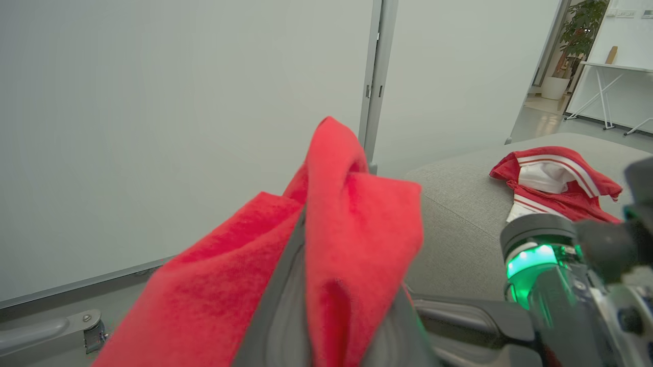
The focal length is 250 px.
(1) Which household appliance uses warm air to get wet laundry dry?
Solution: A tumble dryer
(2) Not the pixel distance, the real one: how far is the grey seat near [459, 214] from the point at [389, 169] (cm)? Format: JSON
Solution: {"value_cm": 47.9}
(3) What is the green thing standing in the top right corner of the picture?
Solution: It is a leafy plant in a white pot.
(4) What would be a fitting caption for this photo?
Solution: A robot gripper holds up a red cloth beside a grey padded surface and white panels.
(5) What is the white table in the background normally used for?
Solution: It is normally used for putting things on or working at.
